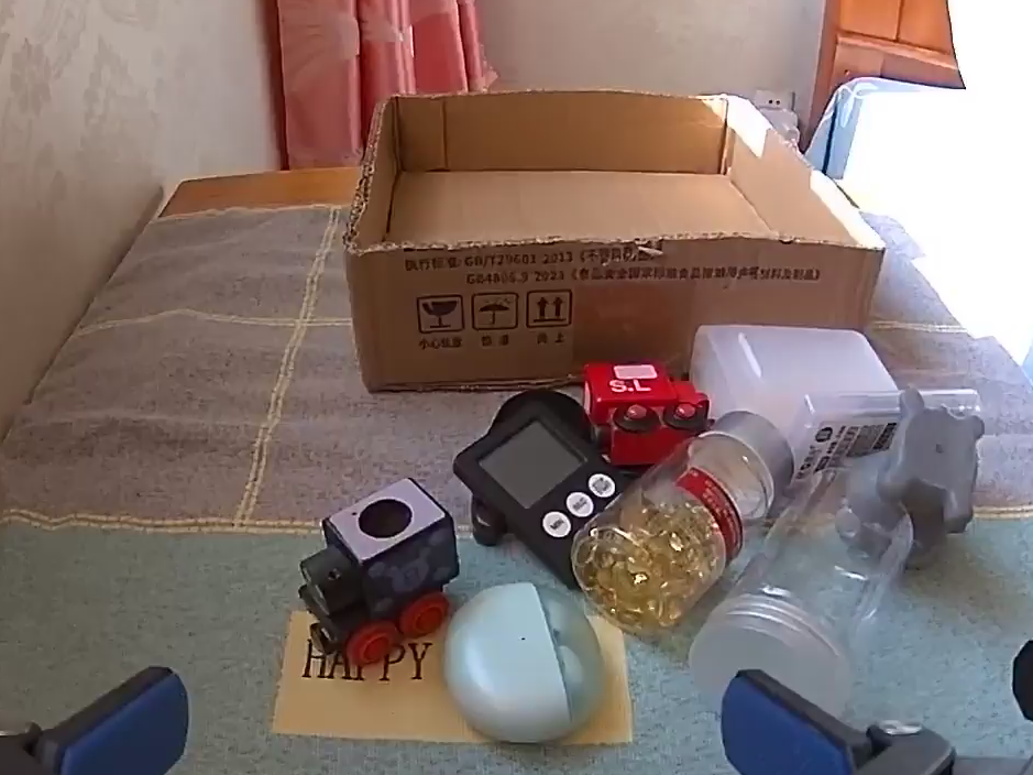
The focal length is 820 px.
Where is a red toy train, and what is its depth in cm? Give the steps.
Position in the image: (643, 408)
Edges: (586, 416), (707, 416)
Size in the image = 707 − 586 = 121 px
Physical size ≈ 5.2 cm
Distance from the camera = focal length × physical size ÷ size in the image = 820 × 5.2 ÷ 121 = 35.2 cm
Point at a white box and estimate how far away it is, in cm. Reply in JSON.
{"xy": [791, 375], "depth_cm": 32.8}
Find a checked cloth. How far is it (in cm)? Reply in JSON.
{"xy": [202, 447], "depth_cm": 36.8}
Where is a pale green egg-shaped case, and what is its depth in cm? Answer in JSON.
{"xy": [524, 676], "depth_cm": 25.2}
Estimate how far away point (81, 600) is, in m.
0.304
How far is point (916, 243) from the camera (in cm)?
51.5
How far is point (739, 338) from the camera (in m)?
0.348
